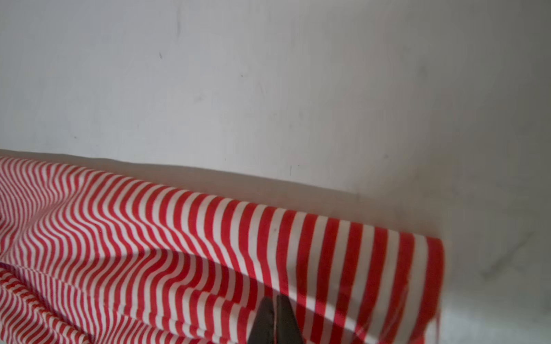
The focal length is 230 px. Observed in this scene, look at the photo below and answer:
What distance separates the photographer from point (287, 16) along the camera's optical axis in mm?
99

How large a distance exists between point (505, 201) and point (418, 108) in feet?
0.140

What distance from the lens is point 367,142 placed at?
0.094 m

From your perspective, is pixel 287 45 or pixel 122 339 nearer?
pixel 287 45

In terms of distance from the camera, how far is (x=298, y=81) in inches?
3.96

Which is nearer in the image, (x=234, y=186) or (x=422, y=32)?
(x=422, y=32)

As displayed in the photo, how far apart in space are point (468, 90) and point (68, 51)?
219 mm

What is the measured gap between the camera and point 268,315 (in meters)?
0.080

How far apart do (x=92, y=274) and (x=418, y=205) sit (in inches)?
7.55

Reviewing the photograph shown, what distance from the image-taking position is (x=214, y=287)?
4.81 inches

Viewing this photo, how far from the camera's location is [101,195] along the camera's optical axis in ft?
0.444

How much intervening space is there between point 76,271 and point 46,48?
0.473ft

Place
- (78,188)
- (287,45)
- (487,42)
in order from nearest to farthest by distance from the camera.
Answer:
(487,42) < (287,45) < (78,188)

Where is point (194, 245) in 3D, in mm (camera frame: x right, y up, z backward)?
(-43, -36, -120)

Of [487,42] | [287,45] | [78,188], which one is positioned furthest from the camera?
[78,188]

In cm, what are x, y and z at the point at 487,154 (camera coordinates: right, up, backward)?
(7.4, 0.6, -8.1)

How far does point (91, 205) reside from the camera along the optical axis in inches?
5.42

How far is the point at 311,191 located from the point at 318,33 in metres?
0.062

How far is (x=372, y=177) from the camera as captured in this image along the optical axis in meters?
0.096

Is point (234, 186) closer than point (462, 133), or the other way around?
point (462, 133)

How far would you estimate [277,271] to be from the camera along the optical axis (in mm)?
102

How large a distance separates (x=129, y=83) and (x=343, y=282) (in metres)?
0.152

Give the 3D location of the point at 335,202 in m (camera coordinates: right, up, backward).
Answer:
(0.027, -0.013, -0.103)
